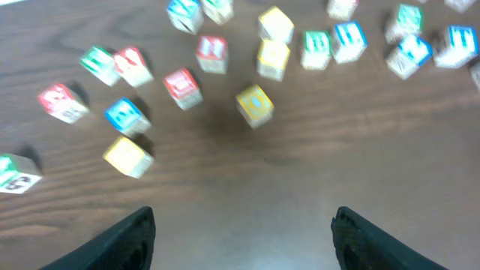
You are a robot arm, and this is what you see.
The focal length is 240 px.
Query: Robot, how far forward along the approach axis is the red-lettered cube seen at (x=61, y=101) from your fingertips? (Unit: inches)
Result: 7.7 in
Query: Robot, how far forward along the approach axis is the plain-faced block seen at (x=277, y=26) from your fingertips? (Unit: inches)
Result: 10.2 in
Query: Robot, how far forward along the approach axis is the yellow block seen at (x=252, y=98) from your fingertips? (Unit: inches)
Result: 7.6 in
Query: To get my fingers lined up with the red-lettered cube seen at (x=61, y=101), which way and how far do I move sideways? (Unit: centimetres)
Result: left: 20.8 cm
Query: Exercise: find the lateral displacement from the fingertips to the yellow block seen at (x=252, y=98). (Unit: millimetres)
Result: right: 12 mm
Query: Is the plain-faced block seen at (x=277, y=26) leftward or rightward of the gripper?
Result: right
